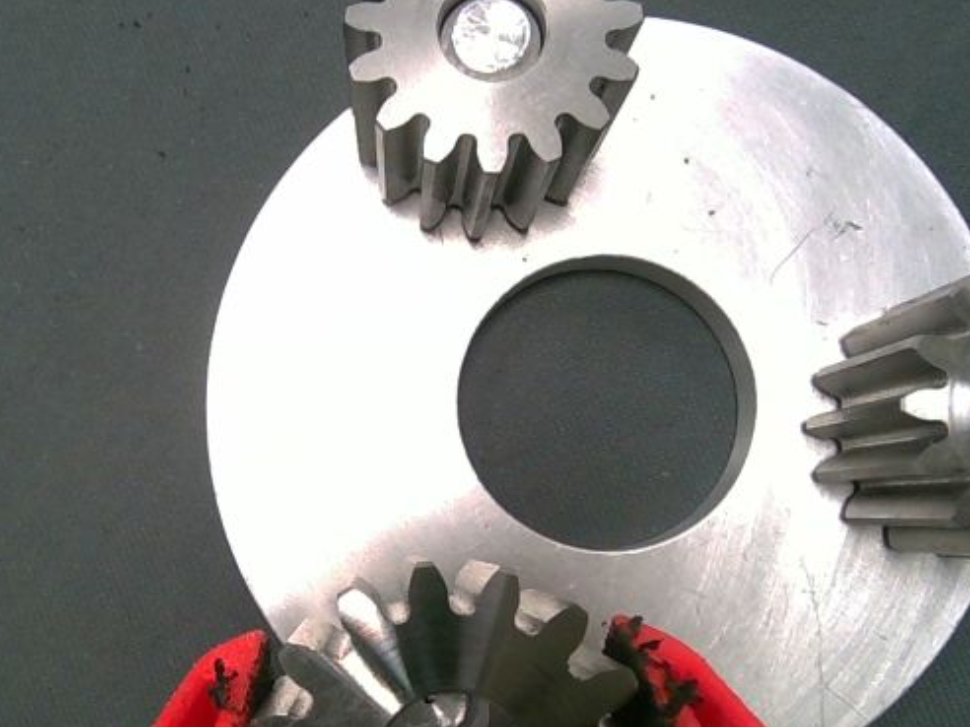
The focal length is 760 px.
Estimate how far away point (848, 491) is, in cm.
12.9
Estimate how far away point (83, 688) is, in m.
0.135
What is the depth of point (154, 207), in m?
0.142
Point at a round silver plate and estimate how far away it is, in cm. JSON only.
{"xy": [744, 186], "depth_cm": 13.2}
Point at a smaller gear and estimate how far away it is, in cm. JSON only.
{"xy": [909, 426], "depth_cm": 11.0}
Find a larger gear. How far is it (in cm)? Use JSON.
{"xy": [485, 97], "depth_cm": 10.6}
